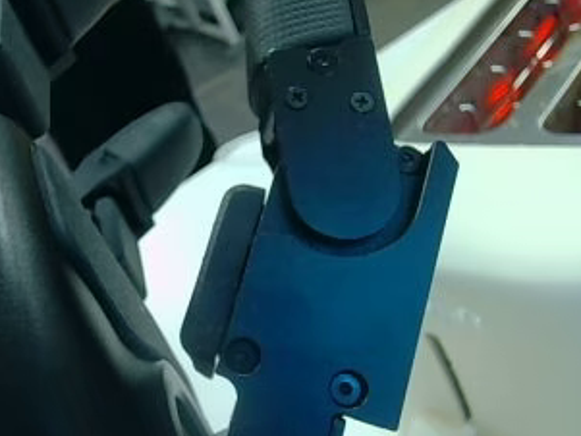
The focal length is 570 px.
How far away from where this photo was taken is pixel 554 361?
125 millimetres

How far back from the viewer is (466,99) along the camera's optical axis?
186mm

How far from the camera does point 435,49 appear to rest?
20.0 cm

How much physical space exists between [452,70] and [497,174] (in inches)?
2.68

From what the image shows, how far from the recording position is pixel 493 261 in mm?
120

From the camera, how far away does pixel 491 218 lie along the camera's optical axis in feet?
0.418

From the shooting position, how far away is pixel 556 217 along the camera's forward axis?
4.77 inches

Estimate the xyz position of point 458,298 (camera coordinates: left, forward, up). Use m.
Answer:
(-0.036, 0.128, -0.017)

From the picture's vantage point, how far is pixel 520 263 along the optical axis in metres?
0.117

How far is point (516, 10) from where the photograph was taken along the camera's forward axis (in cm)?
20.9

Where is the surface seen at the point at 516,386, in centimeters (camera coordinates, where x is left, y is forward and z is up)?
(-5.1, 13.6, -3.9)

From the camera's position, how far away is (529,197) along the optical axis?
128 millimetres

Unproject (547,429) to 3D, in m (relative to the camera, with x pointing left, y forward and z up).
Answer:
(-0.061, 0.141, -0.050)
